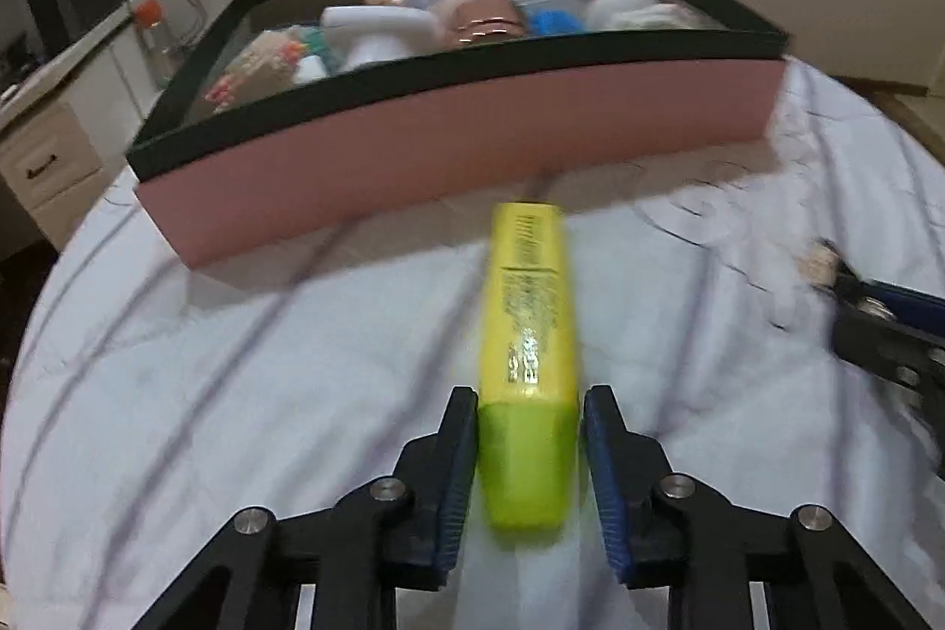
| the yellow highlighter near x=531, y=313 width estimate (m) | 0.026 |
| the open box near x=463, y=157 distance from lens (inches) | 6.5 |
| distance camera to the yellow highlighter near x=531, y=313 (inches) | 4.9 |
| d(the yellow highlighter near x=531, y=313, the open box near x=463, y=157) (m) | 0.071 |
